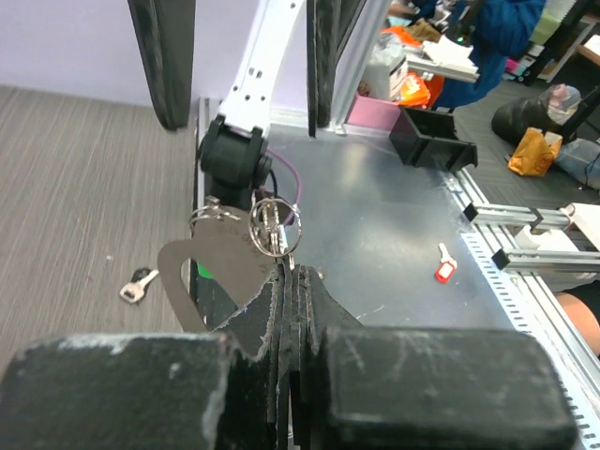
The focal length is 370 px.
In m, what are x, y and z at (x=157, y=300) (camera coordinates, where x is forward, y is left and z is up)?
(0.432, 0.168, -0.087)

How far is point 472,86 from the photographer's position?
56.13 inches

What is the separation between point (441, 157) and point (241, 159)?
19.84 inches

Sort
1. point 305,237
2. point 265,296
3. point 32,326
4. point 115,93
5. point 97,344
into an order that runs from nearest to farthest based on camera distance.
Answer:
point 97,344 → point 265,296 → point 32,326 → point 305,237 → point 115,93

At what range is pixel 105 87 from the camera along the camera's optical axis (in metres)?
0.666

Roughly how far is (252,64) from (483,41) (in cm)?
118.2

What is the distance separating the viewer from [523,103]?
2916 millimetres

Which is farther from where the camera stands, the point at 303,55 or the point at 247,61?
the point at 303,55

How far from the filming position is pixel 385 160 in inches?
30.47

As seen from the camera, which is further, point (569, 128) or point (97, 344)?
point (569, 128)

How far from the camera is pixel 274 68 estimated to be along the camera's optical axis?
1.393 feet

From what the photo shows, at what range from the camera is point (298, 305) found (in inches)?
3.80

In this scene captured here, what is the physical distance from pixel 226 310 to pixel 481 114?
350.7cm

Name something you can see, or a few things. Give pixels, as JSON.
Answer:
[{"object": "keyring", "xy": [272, 228]}]

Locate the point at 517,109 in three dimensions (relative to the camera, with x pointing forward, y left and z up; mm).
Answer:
(2933, -1748, 948)

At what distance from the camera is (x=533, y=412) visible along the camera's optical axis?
0.030m

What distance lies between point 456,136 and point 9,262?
0.835 meters

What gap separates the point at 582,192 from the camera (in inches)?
109.76
